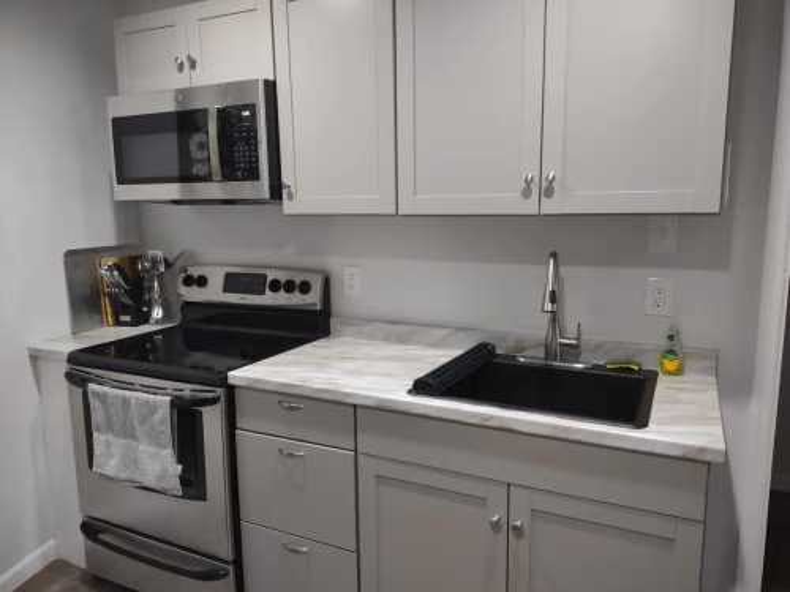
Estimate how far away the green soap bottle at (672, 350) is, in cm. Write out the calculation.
Edge pixels: (671, 325), (671, 376)
True size: about 14.8 cm
Apparent size = 376 - 325 = 51 px
Focal length: about 600 px
Depth = focal length * true size / apparent size = 600 * 14.8 / 51 = 174.1 cm
